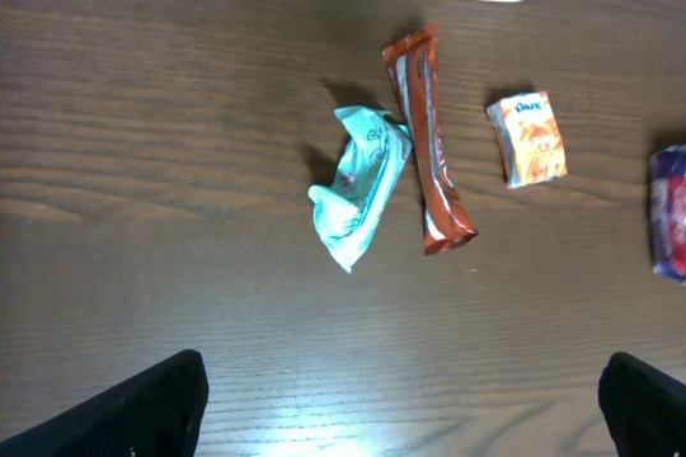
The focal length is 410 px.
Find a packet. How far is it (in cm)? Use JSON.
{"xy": [410, 56], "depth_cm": 31.5}
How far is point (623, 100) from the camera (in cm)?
40.4
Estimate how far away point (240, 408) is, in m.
0.306
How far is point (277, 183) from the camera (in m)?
0.316
